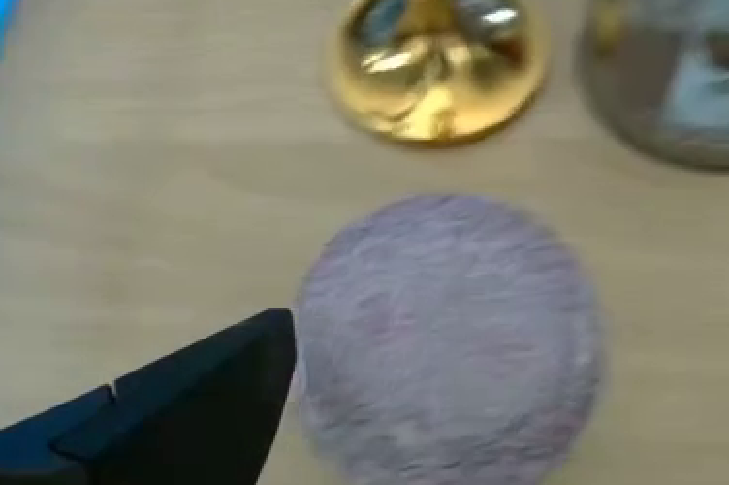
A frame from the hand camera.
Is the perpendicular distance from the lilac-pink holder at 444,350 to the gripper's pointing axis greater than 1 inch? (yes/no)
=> no
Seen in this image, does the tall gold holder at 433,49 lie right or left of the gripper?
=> left
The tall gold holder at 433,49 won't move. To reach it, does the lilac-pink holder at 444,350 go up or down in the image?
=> up
